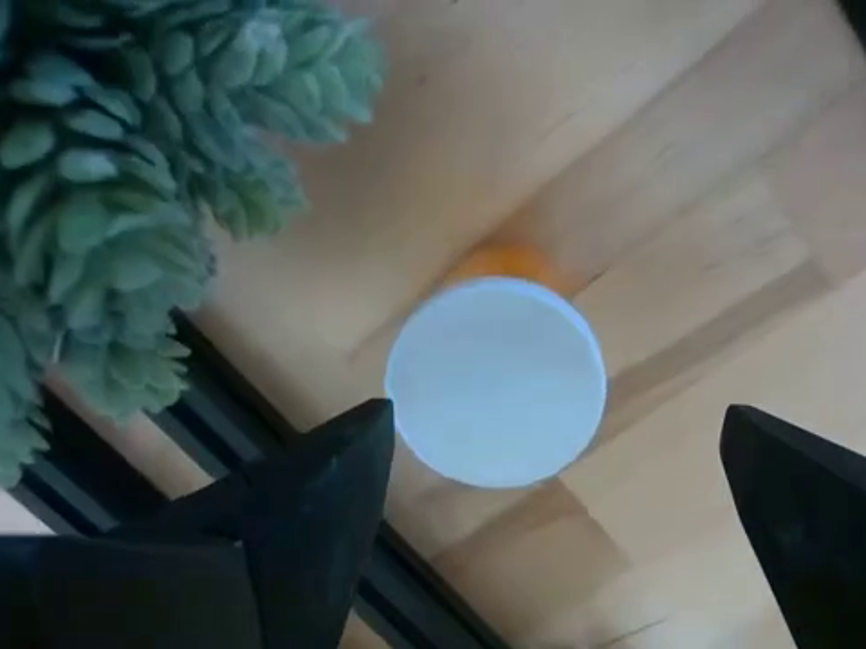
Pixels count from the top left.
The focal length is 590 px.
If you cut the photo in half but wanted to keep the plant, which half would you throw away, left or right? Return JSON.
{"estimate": "right"}

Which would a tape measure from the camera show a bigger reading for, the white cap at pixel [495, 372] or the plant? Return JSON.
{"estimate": "the white cap"}

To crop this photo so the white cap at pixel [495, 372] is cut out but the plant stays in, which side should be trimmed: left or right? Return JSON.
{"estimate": "right"}

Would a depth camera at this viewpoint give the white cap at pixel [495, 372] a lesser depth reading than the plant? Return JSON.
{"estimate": "no"}

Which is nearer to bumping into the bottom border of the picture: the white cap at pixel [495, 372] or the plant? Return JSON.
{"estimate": "the white cap"}

